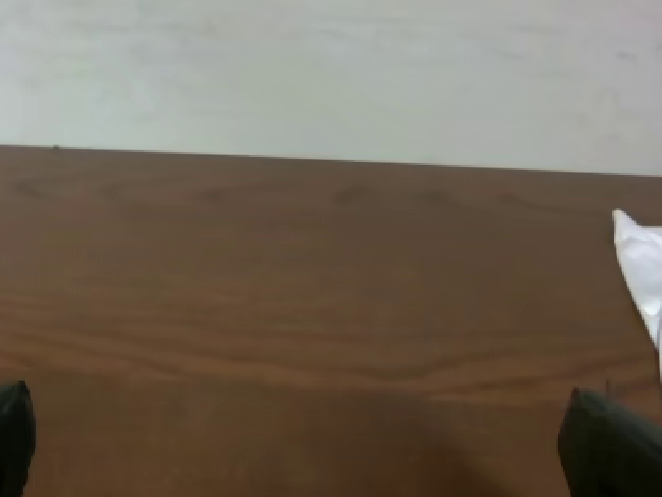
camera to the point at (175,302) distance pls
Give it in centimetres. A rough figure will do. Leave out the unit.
38

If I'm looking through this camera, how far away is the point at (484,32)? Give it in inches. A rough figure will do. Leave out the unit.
21

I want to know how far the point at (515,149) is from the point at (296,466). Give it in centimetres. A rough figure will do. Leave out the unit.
44

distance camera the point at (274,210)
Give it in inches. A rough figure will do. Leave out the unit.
20

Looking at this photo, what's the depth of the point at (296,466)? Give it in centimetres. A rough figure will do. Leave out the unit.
28

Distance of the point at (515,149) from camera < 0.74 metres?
yes

